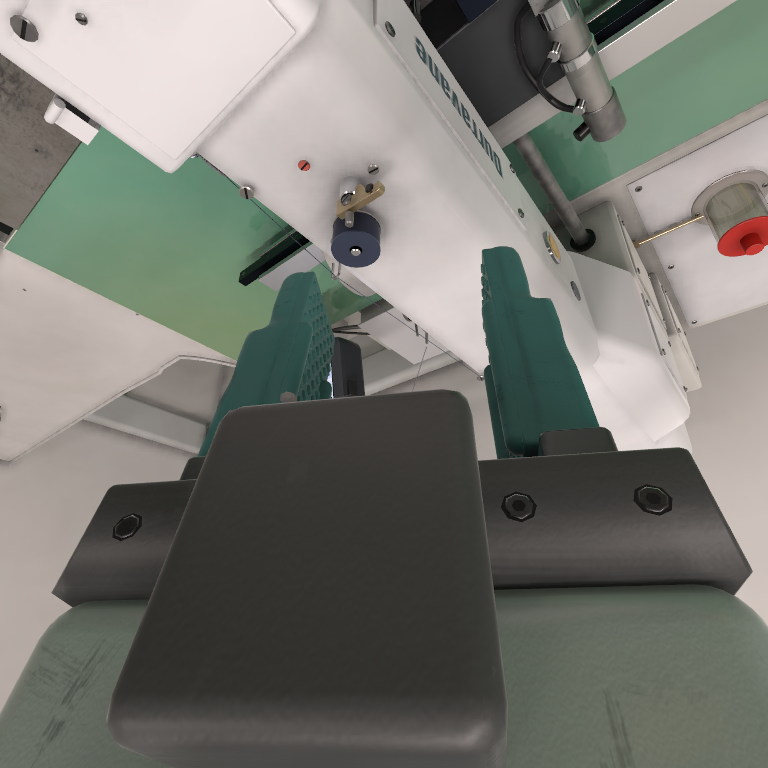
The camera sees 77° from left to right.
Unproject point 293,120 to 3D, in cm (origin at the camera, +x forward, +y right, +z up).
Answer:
(21.7, -4.1, 11.9)

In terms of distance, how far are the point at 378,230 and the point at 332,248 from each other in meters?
0.03

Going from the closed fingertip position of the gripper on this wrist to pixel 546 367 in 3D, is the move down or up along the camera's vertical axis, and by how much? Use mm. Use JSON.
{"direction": "down", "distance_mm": 25}

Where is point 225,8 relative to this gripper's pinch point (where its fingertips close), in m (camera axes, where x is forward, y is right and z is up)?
(0.017, -0.063, 0.108)

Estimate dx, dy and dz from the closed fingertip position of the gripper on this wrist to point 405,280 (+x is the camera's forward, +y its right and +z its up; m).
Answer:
(0.155, 0.008, 0.039)

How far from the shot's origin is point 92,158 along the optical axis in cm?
52.8

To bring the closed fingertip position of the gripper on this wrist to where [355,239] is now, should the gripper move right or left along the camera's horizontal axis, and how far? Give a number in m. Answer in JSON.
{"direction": "left", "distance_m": 0.021}

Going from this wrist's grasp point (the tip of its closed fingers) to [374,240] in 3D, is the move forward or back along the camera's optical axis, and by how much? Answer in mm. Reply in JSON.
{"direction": "forward", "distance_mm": 98}

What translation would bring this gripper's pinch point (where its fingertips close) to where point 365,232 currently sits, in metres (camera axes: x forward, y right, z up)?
(0.094, -0.016, 0.051)

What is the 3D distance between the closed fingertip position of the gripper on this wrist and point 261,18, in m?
0.12

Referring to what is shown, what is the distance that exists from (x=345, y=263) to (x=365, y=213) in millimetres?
29

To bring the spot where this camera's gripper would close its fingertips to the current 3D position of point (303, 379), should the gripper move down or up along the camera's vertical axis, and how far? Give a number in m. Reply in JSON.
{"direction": "down", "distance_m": 0.027}

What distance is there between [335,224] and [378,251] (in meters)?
0.03

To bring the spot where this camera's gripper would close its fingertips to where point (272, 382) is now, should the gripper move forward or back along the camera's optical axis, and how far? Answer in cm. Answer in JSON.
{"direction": "back", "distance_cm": 4.3}

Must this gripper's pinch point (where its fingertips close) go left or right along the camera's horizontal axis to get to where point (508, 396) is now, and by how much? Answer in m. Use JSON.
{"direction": "right", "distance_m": 0.019}

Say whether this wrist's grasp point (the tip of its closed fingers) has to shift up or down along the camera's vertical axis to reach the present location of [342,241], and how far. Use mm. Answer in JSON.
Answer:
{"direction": "up", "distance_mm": 48}

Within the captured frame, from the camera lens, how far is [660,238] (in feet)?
2.06

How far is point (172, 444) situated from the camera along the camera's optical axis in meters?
1.82

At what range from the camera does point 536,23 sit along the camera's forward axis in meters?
0.34

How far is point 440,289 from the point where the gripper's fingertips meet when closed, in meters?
0.17
